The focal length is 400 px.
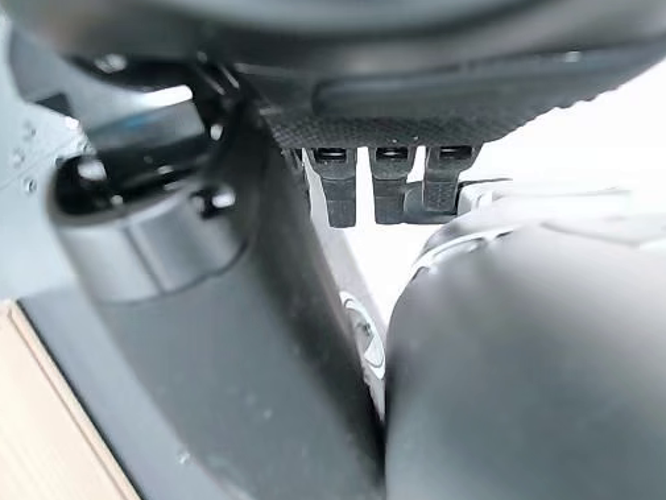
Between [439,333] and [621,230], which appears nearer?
[439,333]

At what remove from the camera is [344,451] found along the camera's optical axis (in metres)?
0.078

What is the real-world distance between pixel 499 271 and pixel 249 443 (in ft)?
0.245

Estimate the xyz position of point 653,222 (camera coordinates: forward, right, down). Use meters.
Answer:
(0.163, 0.133, -0.012)

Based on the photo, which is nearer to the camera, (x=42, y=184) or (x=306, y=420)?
(x=306, y=420)

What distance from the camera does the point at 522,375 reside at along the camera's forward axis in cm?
7.3

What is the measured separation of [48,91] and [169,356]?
4.1 centimetres

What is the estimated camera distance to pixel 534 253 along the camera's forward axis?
4.32 inches

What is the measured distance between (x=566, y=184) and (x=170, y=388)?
0.793 ft

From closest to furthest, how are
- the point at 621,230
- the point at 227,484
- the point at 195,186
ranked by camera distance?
1. the point at 195,186
2. the point at 227,484
3. the point at 621,230

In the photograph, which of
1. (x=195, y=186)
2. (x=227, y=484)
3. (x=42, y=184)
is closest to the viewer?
(x=195, y=186)

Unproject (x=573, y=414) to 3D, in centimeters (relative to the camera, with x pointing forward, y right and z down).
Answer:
(6.3, 3.9, 2.7)

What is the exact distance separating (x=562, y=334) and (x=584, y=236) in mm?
55

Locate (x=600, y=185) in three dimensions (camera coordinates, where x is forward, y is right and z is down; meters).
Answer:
(0.229, 0.155, -0.038)

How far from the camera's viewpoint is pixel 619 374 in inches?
2.62

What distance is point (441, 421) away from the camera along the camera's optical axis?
0.074m

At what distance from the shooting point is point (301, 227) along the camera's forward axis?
6.6 cm

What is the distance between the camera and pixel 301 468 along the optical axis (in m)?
0.077

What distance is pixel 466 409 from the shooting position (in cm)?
7.2

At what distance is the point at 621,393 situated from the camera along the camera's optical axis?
6.3 centimetres

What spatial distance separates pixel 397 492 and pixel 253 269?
0.055m

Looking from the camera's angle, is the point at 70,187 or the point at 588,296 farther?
the point at 588,296
